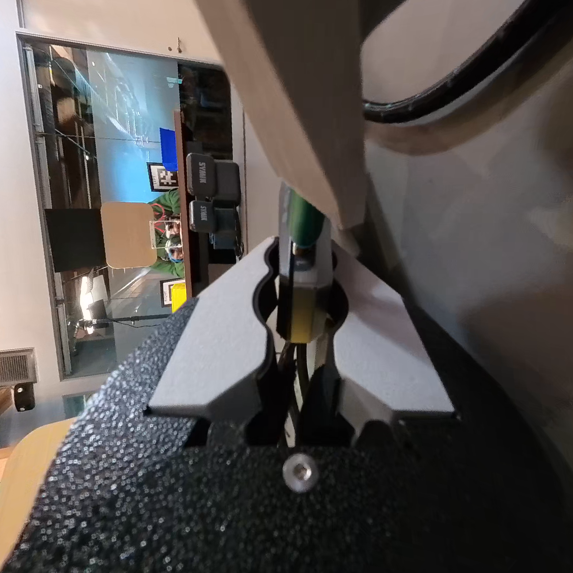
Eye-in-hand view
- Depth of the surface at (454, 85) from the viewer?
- Around 7.6 cm.
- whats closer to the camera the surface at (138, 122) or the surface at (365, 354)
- The surface at (365, 354), by the look of it.
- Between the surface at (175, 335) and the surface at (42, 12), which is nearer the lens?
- the surface at (175, 335)
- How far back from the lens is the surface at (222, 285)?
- Estimated at 10.1 cm.
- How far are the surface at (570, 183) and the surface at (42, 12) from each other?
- Roughly 479.7 cm in a straight line.
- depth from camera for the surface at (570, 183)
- Maybe 5.9 cm.
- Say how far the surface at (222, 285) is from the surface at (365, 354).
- Around 5.1 cm.
